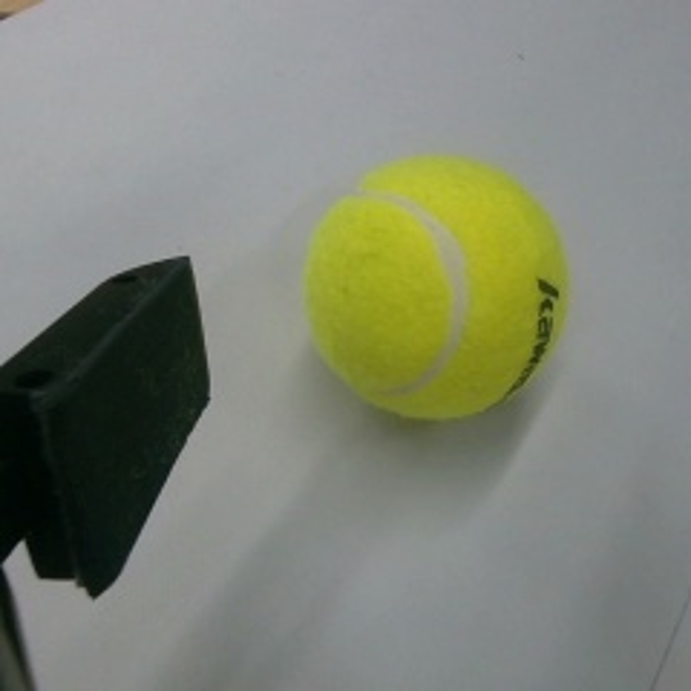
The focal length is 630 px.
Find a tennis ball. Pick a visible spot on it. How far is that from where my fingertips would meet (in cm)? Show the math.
Where the fingertips would meet: at (450, 318), depth ≈ 10.8 cm
Tennis ball: at (433, 266), depth ≈ 13.1 cm
Ahead = object depth - fingertip depth = 13.1 - 10.8 = 2.3 cm
Right of the fingertips ≈ -0.3 cm
Down from the fingertips ≈ -1.2 cm
Total distance = sqrt(ahead^2 + right^2 + down^2) = sqrt(2.3^2 + (-0.3)^2 + (-1.2)^2) = 2.6 cm
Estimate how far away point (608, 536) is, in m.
0.173
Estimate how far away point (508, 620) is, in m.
0.157
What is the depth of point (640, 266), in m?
0.226
